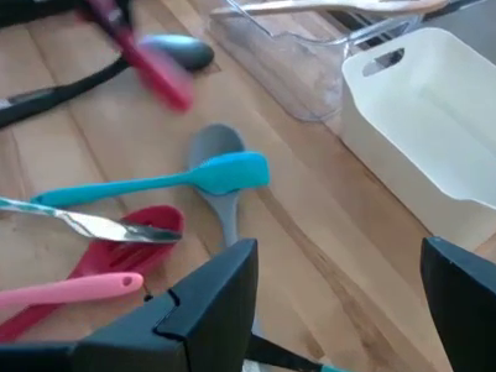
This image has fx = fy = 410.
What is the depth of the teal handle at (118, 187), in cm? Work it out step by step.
Actual size ≈ 13.4 cm
Edges: (34, 202), (189, 176)
Apparent size = √((189 - 34)² + (202 - 176)²) = 157 px
Distance from the camera = focal length × actual size / apparent size = 410 × 13.4 / 157 = 35.0 cm
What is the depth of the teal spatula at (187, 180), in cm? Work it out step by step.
Actual size ≈ 18.4 cm
Edges: (55, 206), (267, 165)
Apparent size = √((267 - 55)² + (206 - 165)²) = 216 px
Distance from the camera = focal length × actual size / apparent size = 410 × 18.4 / 216 = 34.9 cm
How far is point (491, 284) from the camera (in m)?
0.077
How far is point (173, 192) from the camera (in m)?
0.364
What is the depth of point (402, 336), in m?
0.304
